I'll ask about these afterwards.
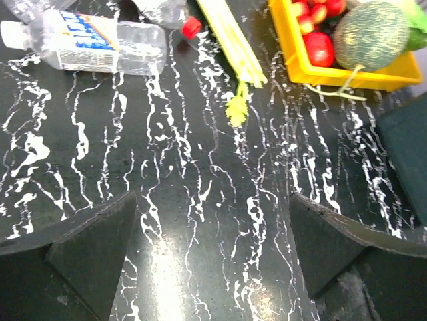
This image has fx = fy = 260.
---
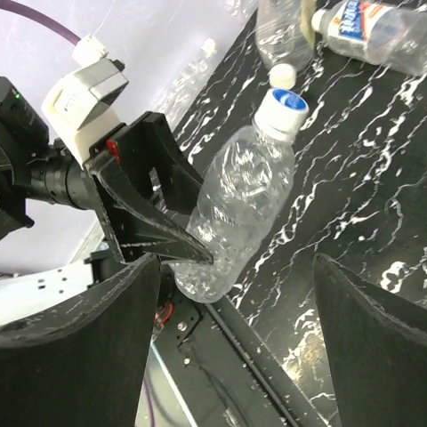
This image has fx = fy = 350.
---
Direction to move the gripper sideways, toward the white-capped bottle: right.
